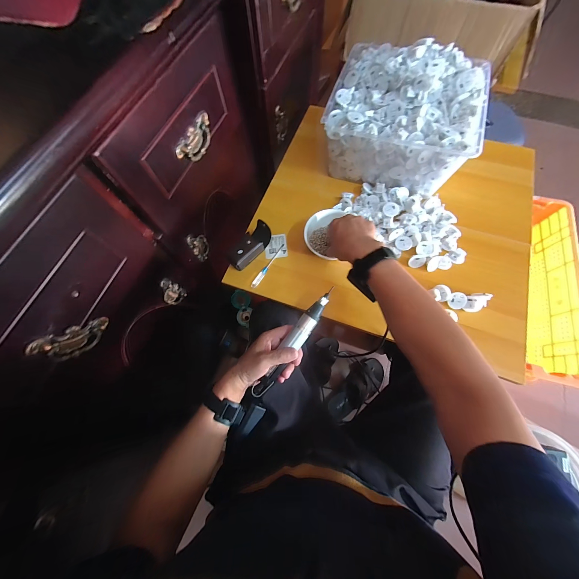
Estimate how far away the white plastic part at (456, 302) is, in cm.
48.9
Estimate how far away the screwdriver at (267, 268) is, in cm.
54.2
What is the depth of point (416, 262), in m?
0.51
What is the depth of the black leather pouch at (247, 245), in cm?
54.4
